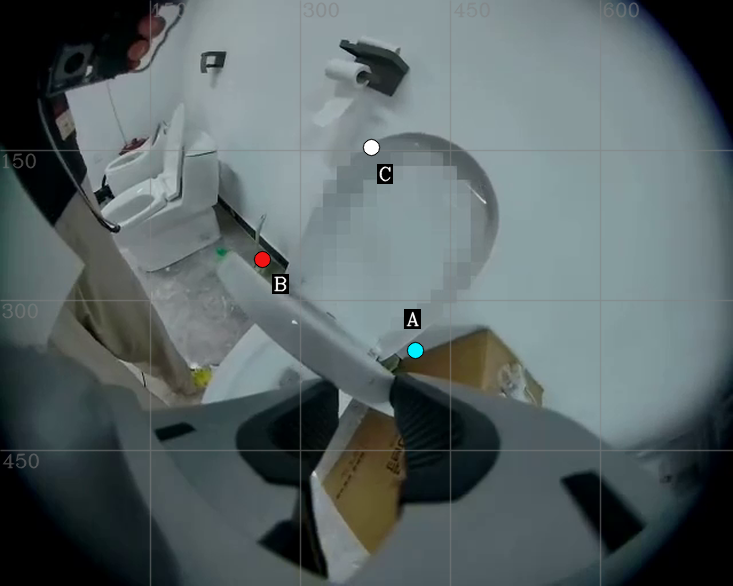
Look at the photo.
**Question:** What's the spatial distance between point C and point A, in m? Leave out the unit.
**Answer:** 0.874

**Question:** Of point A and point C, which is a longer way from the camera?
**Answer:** point A

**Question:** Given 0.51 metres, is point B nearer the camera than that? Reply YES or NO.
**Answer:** NO

